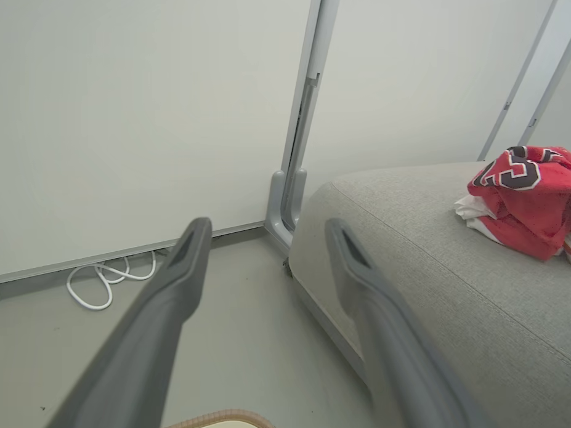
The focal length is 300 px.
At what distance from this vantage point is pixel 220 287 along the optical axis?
75.2 cm

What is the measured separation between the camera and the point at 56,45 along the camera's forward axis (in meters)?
0.448

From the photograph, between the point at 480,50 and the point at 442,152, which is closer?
the point at 480,50

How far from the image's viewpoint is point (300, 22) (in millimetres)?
649

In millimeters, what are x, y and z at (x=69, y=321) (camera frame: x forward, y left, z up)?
(601, 446, -222)

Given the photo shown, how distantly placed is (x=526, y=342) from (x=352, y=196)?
31.2cm

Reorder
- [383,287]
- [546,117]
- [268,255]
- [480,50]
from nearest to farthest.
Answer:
[383,287] < [268,255] < [480,50] < [546,117]

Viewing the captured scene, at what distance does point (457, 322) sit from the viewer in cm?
36.5

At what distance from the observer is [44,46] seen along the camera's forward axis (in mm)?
439

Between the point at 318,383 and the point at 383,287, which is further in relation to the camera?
the point at 318,383

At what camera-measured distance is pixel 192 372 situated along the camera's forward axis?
0.559m

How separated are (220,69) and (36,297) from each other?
0.638 m

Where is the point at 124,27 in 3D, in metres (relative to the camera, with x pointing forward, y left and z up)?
(0.484, 0.274, 0.317)

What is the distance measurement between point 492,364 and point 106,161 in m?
0.690

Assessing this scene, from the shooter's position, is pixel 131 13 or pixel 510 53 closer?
pixel 131 13

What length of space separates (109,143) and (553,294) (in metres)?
0.726

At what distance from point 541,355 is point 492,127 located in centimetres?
131.3

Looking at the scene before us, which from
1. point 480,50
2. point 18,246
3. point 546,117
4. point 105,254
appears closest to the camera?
point 18,246

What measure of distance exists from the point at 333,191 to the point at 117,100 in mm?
438

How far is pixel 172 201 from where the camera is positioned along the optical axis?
70.3 centimetres

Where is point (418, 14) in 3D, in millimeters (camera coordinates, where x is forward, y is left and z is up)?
(785, -360, 539)

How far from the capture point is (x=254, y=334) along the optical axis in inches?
25.72

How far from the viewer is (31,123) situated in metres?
0.480
